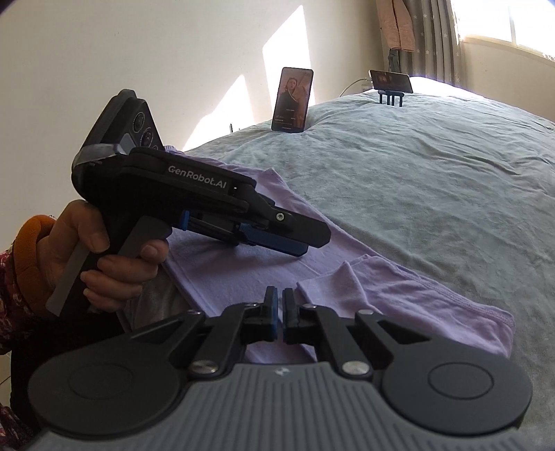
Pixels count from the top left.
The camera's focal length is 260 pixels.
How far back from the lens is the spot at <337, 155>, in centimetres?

41.3

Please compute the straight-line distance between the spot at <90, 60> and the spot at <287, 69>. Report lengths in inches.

31.6

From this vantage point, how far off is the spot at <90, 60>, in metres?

0.620

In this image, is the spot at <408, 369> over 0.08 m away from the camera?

no

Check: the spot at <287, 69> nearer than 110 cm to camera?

yes

